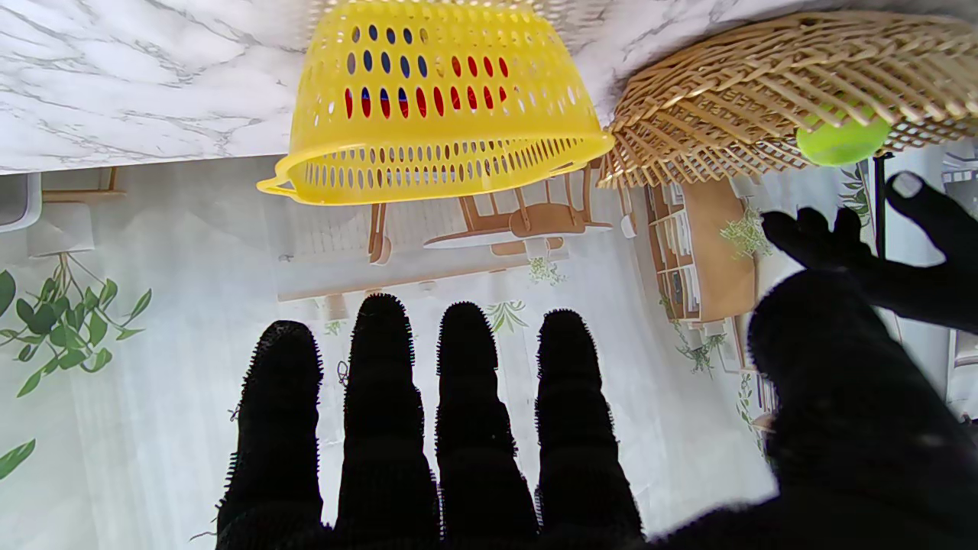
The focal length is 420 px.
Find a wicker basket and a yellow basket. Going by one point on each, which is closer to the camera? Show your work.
Wicker basket: pixel (785, 75), depth ≈ 23.1 cm
Yellow basket: pixel (446, 109), depth ≈ 16.2 cm
Depths: 16.2 < 23.1
Closer: yellow basket
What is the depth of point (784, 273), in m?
1.06
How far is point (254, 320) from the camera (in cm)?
59.5
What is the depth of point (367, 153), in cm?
29.0
